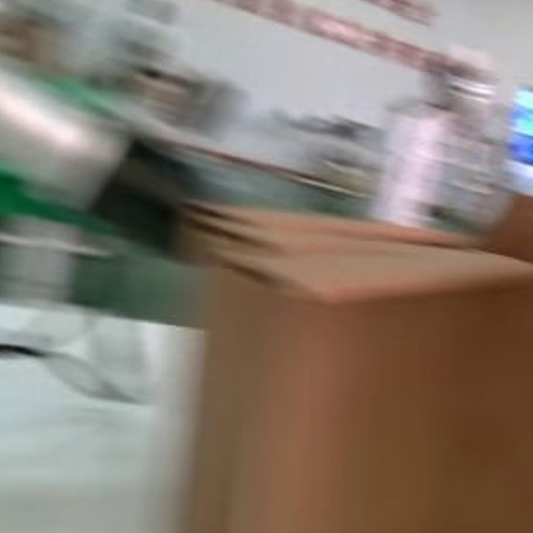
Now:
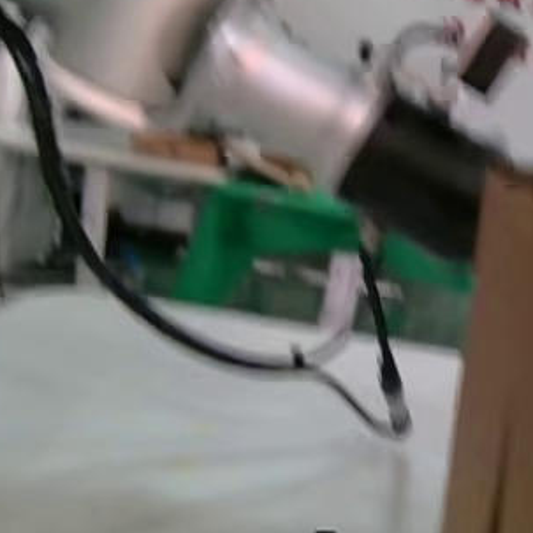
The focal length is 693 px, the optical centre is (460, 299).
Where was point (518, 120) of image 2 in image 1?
[250, 68]
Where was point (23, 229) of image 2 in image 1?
out of view
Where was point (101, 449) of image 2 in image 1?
out of view
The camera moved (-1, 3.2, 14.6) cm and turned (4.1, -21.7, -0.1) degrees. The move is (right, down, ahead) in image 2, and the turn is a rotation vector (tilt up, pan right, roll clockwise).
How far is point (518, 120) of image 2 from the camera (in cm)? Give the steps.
In image 1: (250, 68)
Lens distortion: small
With the camera's turn undone = (250, 68) rotated by (-4.1, 21.7, 0.1) degrees = (521, 130)
Disparity in y = 130 - 120 = 10 px
Pixels from centre = 130 - 299 = -169 px
Depth = (focal length * move down - pixels from centre * move ahead) / disparity = (693 * 3.2 - (-169) * 14.6) / 10 = (2217.6 - (-2467.4)) / 10 = 4685 / 10 = 468.5 cm
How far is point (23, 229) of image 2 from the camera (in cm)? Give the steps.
In image 1: out of view, so can't triangulate
Depth by eye: about 275.7 cm
